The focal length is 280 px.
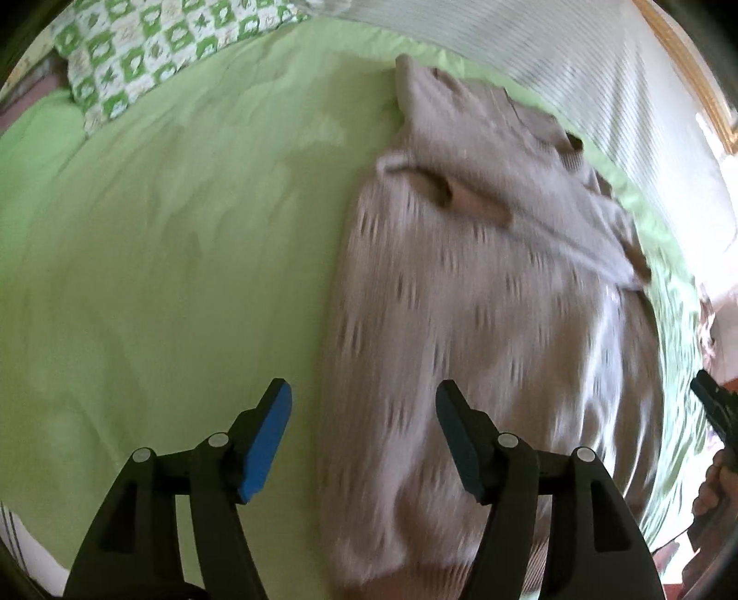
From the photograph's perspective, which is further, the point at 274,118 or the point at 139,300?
the point at 274,118

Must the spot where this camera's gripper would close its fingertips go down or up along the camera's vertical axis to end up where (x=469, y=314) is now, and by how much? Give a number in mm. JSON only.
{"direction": "up", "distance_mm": 31}

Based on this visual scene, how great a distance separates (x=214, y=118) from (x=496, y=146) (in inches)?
12.04

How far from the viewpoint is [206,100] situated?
20.7cm

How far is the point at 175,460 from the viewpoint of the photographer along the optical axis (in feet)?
0.214

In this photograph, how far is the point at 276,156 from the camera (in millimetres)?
205

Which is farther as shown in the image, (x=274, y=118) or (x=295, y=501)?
(x=274, y=118)

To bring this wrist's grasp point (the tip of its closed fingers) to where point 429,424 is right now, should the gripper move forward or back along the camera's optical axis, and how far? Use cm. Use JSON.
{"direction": "forward", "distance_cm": 3.6}

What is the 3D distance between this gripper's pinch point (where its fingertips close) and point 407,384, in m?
0.051

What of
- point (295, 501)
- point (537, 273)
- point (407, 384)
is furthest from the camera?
point (537, 273)

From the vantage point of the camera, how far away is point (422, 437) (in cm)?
16.2

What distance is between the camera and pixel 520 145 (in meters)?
0.291

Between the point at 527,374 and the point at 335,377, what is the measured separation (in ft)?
0.491

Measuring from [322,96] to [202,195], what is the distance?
0.170m

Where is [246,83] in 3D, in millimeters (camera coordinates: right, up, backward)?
(-133, 251, -222)

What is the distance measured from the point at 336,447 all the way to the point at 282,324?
0.260ft

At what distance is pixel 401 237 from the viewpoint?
0.675 ft

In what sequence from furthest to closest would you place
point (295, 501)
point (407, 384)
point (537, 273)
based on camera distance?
point (537, 273), point (407, 384), point (295, 501)

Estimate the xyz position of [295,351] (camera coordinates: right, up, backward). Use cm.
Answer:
(-4.1, -2.5, -16.3)

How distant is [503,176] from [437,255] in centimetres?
13.7

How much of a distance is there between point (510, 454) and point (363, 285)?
0.139 m

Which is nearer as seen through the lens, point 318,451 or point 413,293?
point 318,451

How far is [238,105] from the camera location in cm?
21.2

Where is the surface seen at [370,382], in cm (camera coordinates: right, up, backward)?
(0.3, -4.4, -16.6)

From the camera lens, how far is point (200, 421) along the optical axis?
134 millimetres

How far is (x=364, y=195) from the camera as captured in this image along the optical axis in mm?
211

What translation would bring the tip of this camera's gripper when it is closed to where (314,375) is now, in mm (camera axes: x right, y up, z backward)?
(-29, -4, -31)
